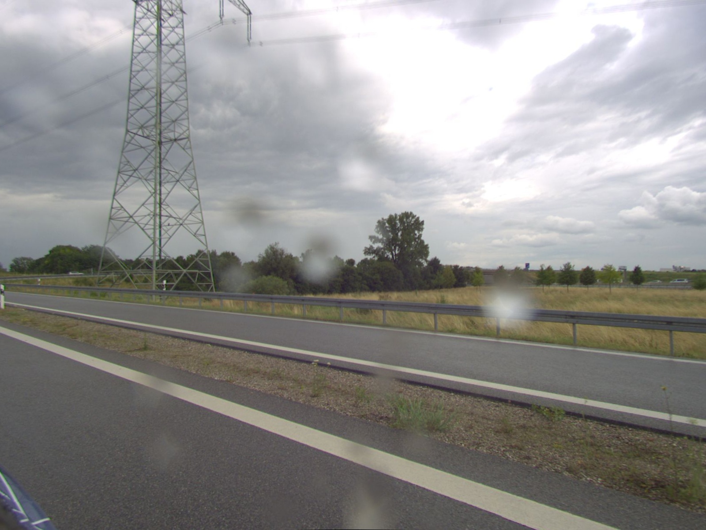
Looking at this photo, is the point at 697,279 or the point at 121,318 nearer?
the point at 121,318

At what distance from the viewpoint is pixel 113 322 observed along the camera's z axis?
14.1 meters

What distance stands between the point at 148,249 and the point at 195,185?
11.6m

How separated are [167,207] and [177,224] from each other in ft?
7.61

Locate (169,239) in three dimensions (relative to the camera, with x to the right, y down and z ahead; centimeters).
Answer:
(-2558, -349, 6151)

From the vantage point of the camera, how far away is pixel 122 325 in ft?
42.5

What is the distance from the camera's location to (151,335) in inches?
436

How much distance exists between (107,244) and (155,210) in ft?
27.4

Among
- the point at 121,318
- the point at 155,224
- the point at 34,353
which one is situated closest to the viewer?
the point at 34,353

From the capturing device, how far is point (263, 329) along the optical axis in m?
12.7

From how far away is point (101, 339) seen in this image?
10.5 meters

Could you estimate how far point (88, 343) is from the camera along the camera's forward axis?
9.83m

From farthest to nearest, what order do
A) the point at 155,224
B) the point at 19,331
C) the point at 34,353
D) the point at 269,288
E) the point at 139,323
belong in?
the point at 269,288 > the point at 155,224 > the point at 139,323 > the point at 19,331 > the point at 34,353

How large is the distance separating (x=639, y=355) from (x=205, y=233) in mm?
56441

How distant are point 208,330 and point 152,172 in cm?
4704

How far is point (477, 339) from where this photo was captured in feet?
36.3

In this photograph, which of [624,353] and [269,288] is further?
[269,288]

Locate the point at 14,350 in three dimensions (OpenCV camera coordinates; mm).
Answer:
(-6646, 1633, 8664)

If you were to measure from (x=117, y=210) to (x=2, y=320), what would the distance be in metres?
43.8

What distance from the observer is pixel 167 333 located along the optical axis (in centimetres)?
1102

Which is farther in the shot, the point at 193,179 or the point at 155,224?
the point at 193,179

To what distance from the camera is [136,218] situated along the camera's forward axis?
5295cm

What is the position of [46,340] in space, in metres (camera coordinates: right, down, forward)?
(-6.92, 1.66, 9.97)
